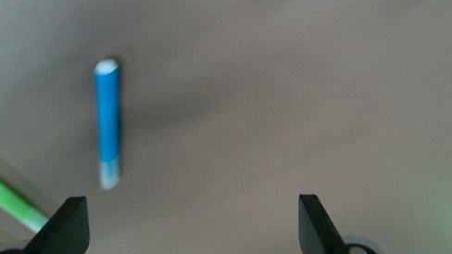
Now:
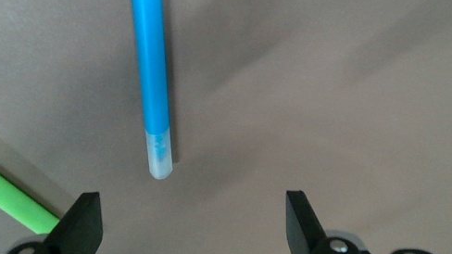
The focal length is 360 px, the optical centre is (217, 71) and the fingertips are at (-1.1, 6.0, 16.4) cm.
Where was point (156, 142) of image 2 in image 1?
[107, 166]
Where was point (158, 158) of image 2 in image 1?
[108, 176]
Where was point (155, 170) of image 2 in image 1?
[105, 184]
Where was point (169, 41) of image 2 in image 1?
[121, 105]
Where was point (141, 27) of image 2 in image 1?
[100, 102]
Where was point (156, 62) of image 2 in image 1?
[110, 120]
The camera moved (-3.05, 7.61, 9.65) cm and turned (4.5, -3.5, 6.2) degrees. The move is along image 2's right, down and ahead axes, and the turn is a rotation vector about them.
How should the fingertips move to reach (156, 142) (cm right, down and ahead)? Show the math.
Match in image 1: (107, 166)
Lens distortion: small
With the camera's turn undone = (107, 166) rotated by (-4.5, 3.5, -6.2) degrees = (141, 205)
Disparity in y = 205 - 142 = 63 px
Pixels from centre = 205 - 71 = 134 px
Depth = (focal length * move down - pixels from centre * move ahead) / disparity = (360 * 7.61 - 134 * 9.65) / 63 = (2739.6 - 1293.1) / 63 = 1446.5 / 63 = 23.0 cm
Right of the camera = (x - centre x) * depth / focal length = (156 - 217) * 23.0 / 360 = -3.9 cm
Down from the camera = (y - centre y) * depth / focal length = (142 - 71) * 23.0 / 360 = 4.5 cm
Offset = (right, down, depth) - fingertips = (-3.9, 4.5, 23.0) - (-1.1, 6.0, 16.4) = (-2.8, -1.5, 6.6) cm
Would the fingertips close on that exact spot? no
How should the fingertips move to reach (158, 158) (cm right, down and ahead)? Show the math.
Match in image 1: (108, 176)
Lens distortion: small
With the camera's turn undone = (108, 176) rotated by (-4.5, 3.5, -6.2) degrees = (142, 216)
Disparity in y = 216 - 158 = 58 px
Pixels from centre = 216 - 71 = 145 px
Depth = (focal length * move down - pixels from centre * move ahead) / disparity = (360 * 7.61 - 145 * 9.65) / 58 = (2739.6 - 1399.25) / 58 = 1340.35 / 58 = 23.1 cm
Right of the camera = (x - centre x) * depth / focal length = (158 - 217) * 23.1 / 360 = -3.8 cm
Down from the camera = (y - centre y) * depth / focal length = (158 - 71) * 23.1 / 360 = 5.6 cm
Offset = (right, down, depth) - fingertips = (-3.8, 5.6, 23.1) - (-1.1, 6.0, 16.4) = (-2.7, -0.4, 6.7) cm
Would the fingertips close on that exact spot? no
